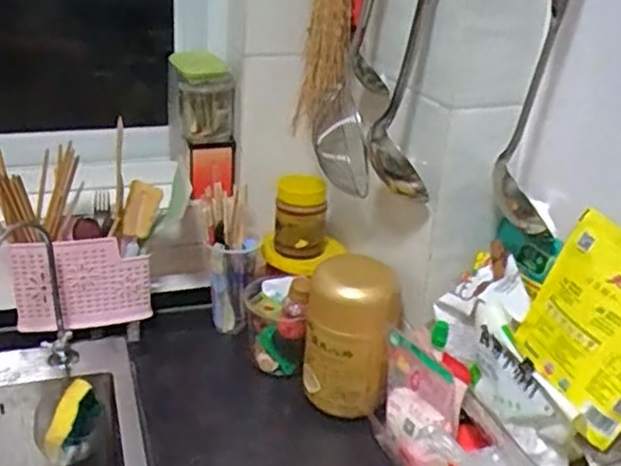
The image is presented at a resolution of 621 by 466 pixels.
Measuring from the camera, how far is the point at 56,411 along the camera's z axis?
845 millimetres

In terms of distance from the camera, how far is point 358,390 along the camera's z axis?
0.850 meters

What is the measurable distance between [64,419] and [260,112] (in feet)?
1.588

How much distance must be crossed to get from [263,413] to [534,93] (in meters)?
0.510

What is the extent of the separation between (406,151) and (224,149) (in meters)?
0.279

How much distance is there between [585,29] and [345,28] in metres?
0.303

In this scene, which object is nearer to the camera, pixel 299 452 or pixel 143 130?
pixel 299 452

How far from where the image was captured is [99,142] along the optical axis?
1012mm

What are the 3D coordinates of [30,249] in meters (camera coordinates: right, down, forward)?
(-0.352, 0.021, 0.861)

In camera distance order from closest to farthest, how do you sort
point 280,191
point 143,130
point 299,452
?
point 299,452, point 280,191, point 143,130

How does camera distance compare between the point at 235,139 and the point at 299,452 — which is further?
the point at 235,139

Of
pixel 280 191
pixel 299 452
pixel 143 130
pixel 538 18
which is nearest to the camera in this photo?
pixel 538 18

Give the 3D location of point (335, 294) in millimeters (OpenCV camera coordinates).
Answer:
(29, 71, 836)

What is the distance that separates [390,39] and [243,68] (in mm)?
211

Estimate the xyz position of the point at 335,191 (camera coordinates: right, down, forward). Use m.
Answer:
(0.034, -0.058, 0.969)

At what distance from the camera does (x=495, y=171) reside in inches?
30.74

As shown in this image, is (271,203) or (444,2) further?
(271,203)

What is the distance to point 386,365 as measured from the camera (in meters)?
0.824

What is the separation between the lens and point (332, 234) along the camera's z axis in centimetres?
98.6

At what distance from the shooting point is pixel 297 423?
2.974ft

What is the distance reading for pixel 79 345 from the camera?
93.9 centimetres

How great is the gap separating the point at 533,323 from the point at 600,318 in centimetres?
7.7

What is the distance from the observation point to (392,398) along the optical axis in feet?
2.627
